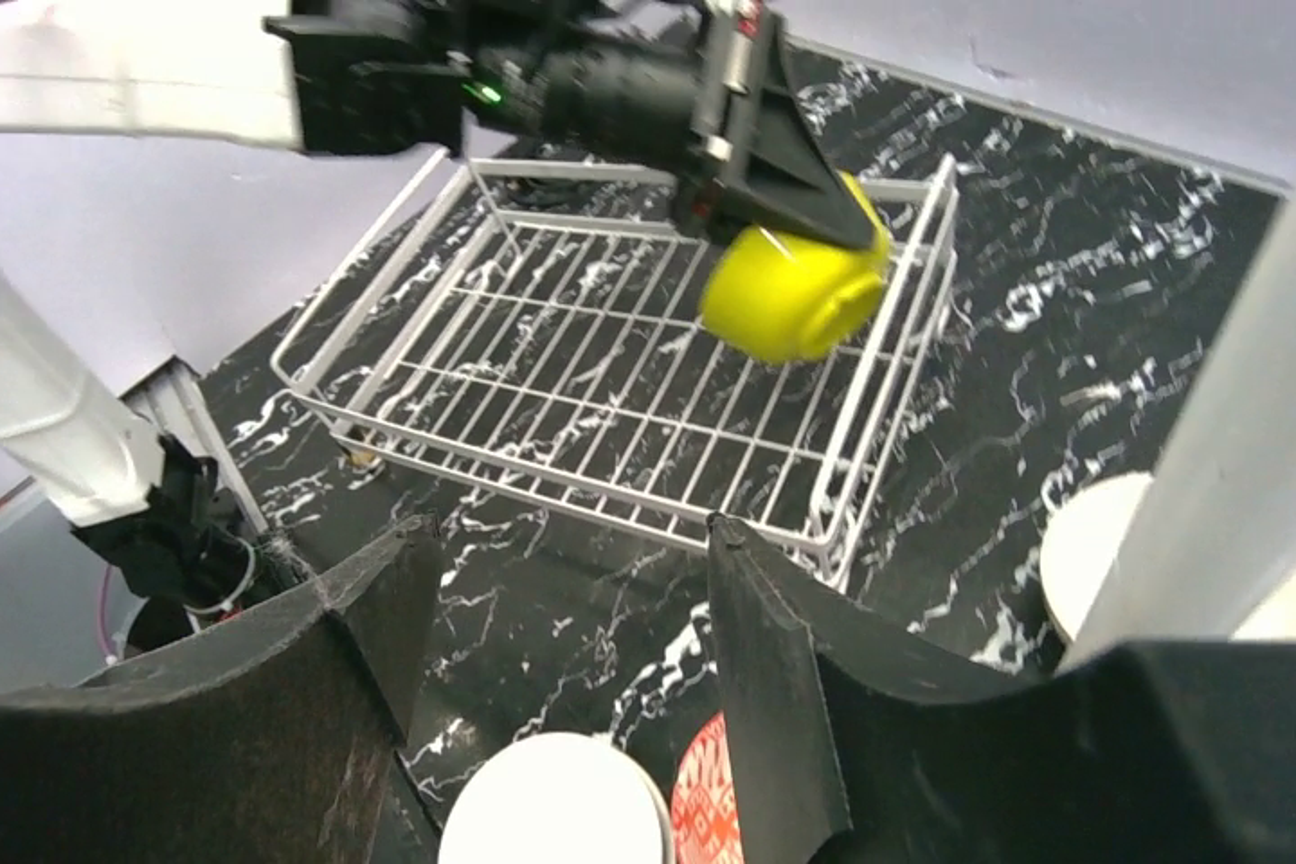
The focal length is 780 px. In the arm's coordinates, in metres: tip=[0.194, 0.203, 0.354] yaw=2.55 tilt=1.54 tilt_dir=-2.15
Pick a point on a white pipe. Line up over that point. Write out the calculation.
White pipe: at (1262, 476)
Going straight down, the gripper lands at: (790, 859)
Error right in the picture: about 0.109 m
Error up in the picture: about -0.015 m, ignoring height (the point only appears above the landing spot because of the viewpoint)
Picture right, in the arm's axes = (cos(yaw), sin(yaw)) = (cos(2.55), sin(2.55)) = (-0.830, 0.558)
Picture up, in the arm's axes = (-sin(yaw), cos(yaw)) = (-0.558, -0.830)
Move = error right * picture right + error up * picture up = 0.109 * (-0.830, 0.558) + (-0.015) * (-0.558, -0.830) = (-0.082, 0.073) m
Target = tip + move = (0.194, 0.203) + (-0.082, 0.073) = (0.112, 0.276) m
Distance to move = sqrt((-0.082)^2 + 0.073^2) = 0.110 m
Lined up already (within 0.02 m)? 0.110 >= 0.02, so no
